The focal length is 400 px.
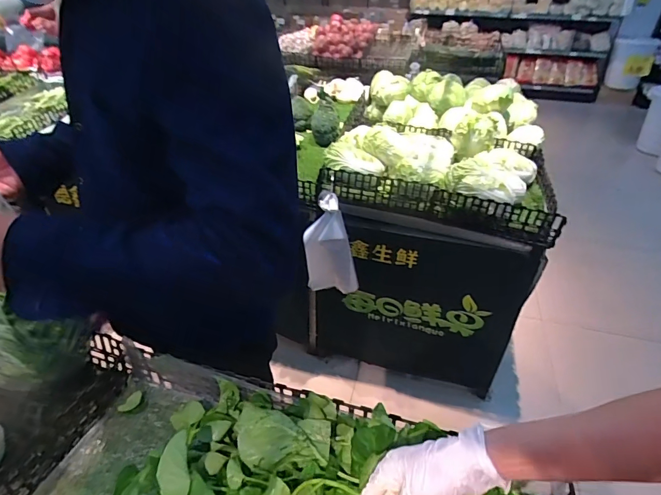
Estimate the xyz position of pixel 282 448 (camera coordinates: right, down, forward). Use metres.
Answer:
(-0.061, 0.257, 0.512)

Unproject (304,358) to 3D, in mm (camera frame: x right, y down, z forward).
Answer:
(-110, 467, 1682)

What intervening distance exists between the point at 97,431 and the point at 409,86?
4.713 ft

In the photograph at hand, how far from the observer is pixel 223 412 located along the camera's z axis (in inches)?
25.00

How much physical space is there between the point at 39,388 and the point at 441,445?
23.00 inches

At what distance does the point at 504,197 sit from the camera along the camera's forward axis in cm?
107.3

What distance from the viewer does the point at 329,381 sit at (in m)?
1.589

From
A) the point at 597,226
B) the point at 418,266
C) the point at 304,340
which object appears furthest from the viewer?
the point at 597,226

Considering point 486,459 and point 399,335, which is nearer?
point 486,459

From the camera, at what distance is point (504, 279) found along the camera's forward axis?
4.011 ft

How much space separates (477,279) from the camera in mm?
1250

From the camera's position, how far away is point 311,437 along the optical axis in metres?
0.530

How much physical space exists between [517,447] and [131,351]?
60.2 centimetres

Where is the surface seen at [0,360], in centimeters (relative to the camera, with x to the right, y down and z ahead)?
(-43.2, 14.8, 52.5)

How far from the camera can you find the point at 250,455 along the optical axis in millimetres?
522

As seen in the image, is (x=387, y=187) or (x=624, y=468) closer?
(x=624, y=468)

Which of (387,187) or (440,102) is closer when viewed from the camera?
(387,187)

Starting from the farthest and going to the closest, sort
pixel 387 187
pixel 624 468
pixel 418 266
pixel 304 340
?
1. pixel 304 340
2. pixel 418 266
3. pixel 387 187
4. pixel 624 468

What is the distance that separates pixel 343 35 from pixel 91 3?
2147 mm

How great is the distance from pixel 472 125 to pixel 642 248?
1.620 metres

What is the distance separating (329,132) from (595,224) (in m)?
1.712

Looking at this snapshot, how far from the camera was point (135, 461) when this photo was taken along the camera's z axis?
2.002ft

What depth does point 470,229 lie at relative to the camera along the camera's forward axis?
3.766ft
